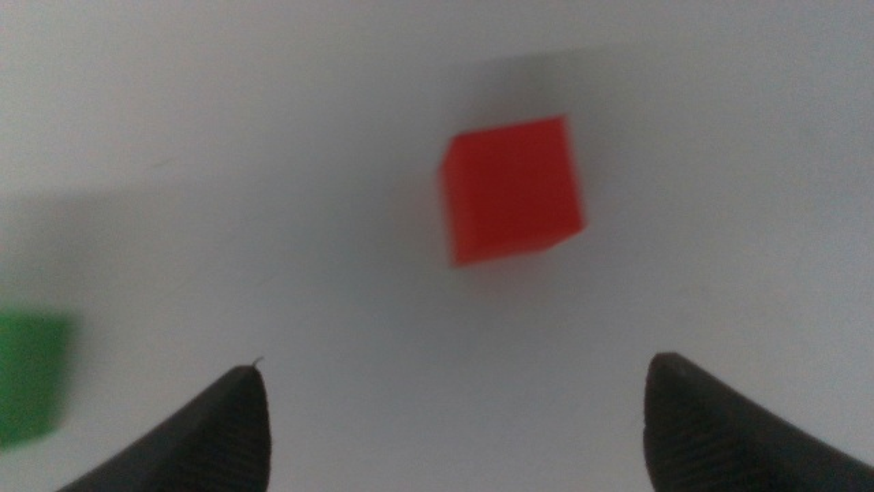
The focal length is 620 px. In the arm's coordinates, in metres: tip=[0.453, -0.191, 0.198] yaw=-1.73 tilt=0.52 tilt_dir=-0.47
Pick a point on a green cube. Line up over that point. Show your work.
Green cube: pixel (34, 330)
Where the gripper would land: (384, 360)
Gap right in the image ≈ -0.155 m
Gap up in the image ≈ 0.019 m
Image right, in the arm's axes = (cos(yaw), sin(yaw)) = (cos(-1.73), sin(-1.73)) = (-0.159, -0.987)
Image up, in the arm's axes = (-sin(yaw), cos(yaw)) = (0.987, -0.159)
Move = gap right × image right + gap up × image up = -0.155 × (-0.159, -0.987) + 0.019 × (0.987, -0.159) = (0.043, 0.150) m
Goal = tip + move = (0.453, -0.191) + (0.043, 0.150) = (0.496, -0.041) m
Length of the move = √(0.043² + 0.150²) = 0.156 m
Lined up already (within 0.02 m)? 0.156 ≥ 0.02, so no
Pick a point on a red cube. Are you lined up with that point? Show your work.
Red cube: pixel (514, 204)
Where the gripper would land: (384, 360)
Gap right in the image ≈ 0.051 m
Gap up in the image ≈ 0.065 m
Image right, in the arm's axes = (cos(yaw), sin(yaw)) = (cos(-1.73), sin(-1.73)) = (-0.159, -0.987)
Image up, in the arm's axes = (-sin(yaw), cos(yaw)) = (0.987, -0.159)
Move = gap right × image right + gap up × image up = 0.051 × (-0.159, -0.987) + 0.065 × (0.987, -0.159) = (0.056, -0.061) m
Goal = tip + move = (0.453, -0.191) + (0.056, -0.061) = (0.509, -0.252) m
Length of the move = √(0.056² + (-0.061)²) = 0.083 m
Lined up (within 0.02 m)? 0.083 ≥ 0.02, so no
